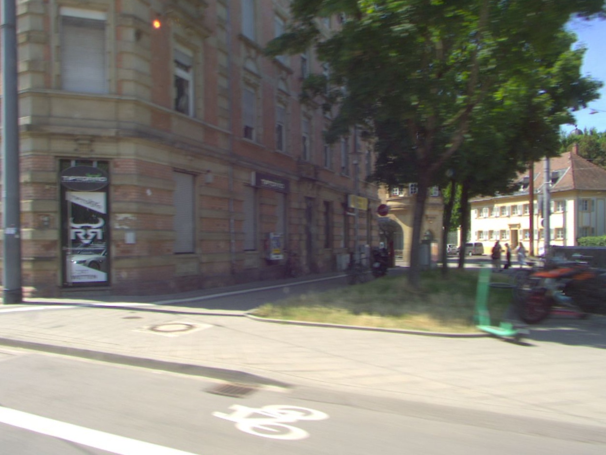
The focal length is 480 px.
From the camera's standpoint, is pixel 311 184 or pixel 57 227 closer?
pixel 57 227

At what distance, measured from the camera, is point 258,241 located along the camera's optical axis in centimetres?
1840

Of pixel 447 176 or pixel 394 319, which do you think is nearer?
pixel 394 319

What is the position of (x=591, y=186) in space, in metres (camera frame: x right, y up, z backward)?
(34.10, 4.62, -59.31)

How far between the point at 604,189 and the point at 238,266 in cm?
5719

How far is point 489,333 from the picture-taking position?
7571mm

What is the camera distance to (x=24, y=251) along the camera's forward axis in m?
11.3

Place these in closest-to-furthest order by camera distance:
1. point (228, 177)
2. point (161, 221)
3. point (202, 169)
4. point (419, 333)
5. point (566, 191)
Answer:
point (419, 333) < point (161, 221) < point (202, 169) < point (228, 177) < point (566, 191)

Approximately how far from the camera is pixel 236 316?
9266mm

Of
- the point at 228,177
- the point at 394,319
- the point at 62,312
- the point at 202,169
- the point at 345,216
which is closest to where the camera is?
the point at 394,319

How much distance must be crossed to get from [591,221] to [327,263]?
4742 centimetres

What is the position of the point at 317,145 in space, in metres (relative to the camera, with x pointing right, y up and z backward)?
(0.69, 3.89, -23.72)

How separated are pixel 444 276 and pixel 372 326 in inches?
405

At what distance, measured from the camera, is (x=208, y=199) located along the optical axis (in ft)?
49.2

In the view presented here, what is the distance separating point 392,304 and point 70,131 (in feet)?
28.1

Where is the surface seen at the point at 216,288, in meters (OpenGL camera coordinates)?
(-2.68, -1.83, -14.55)

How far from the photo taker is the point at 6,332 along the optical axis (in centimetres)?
743

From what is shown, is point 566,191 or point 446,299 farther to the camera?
point 566,191

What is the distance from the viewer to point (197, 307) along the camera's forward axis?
1026cm

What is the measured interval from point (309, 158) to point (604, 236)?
2017 inches

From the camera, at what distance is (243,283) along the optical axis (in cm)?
1677

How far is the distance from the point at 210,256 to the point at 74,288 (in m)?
4.55

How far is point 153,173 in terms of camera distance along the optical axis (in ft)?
41.5
